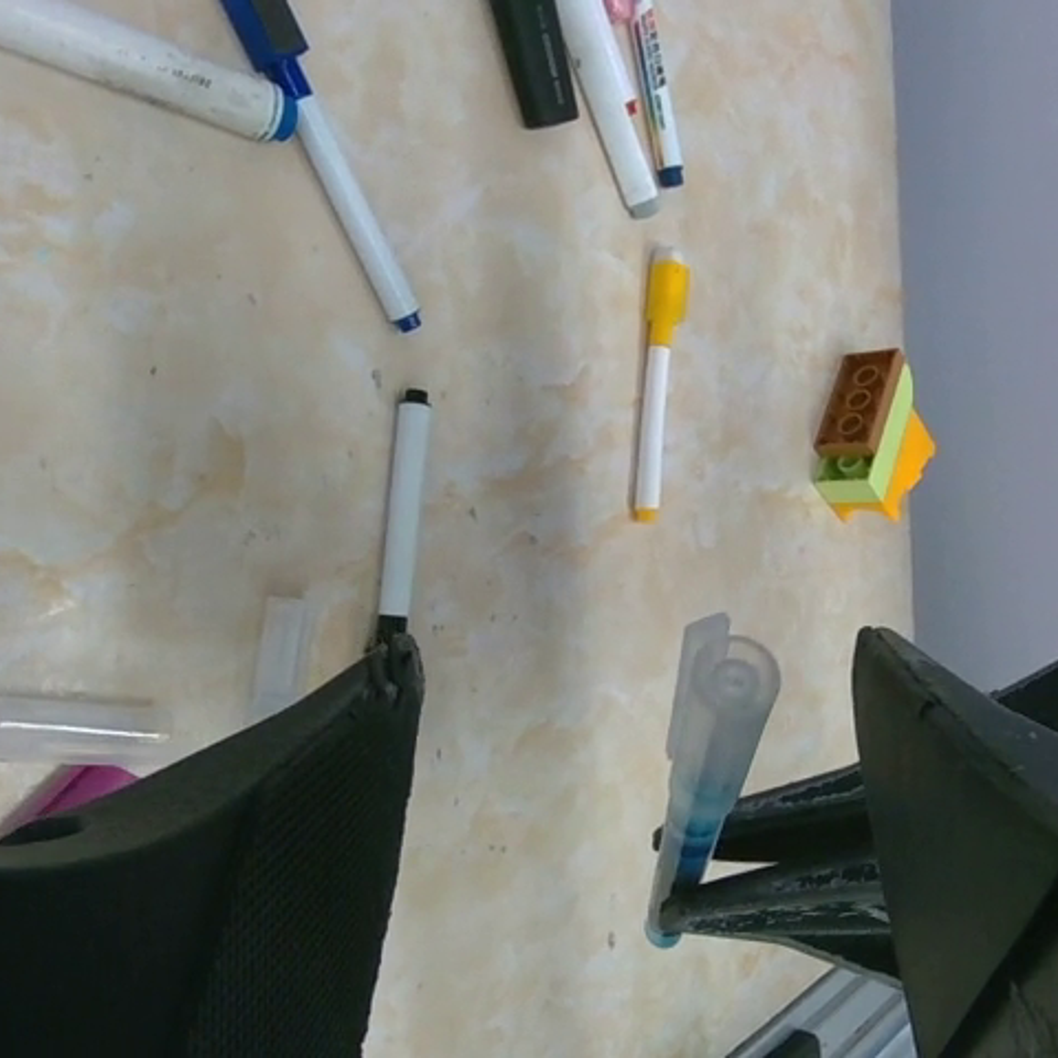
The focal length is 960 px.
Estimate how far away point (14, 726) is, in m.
0.221
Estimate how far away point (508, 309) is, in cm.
33.8
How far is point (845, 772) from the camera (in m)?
0.186
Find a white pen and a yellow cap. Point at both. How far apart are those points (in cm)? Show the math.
White pen: at (598, 65), depth ≈ 36.0 cm
Yellow cap: at (671, 274), depth ≈ 39.0 cm
Offset across the image ≈ 7.7 cm
Depth offset = 39.0 - 36.0 = 3.0 cm
Total distance = √(offset across the image² + depth offset²) = √(7.7² + 3.0²) = 8.3 cm
